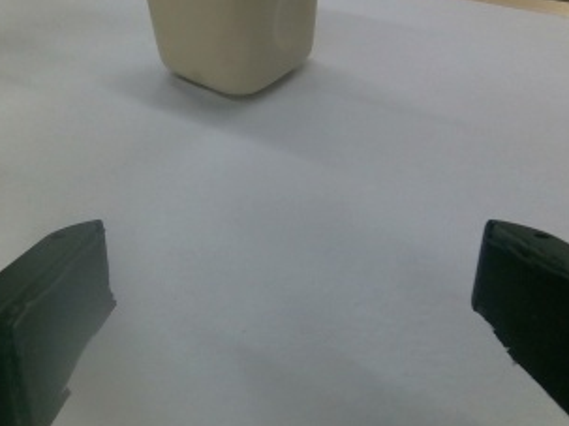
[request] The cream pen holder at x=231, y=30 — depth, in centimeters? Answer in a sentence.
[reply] The z-distance from the camera to the cream pen holder at x=231, y=30 is 20.5 centimetres.
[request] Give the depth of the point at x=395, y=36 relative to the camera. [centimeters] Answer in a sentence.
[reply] Looking through the camera, the point at x=395, y=36 is about 30.4 centimetres away.
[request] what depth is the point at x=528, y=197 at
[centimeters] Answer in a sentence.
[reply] The range from the camera to the point at x=528, y=197 is 18.9 centimetres.
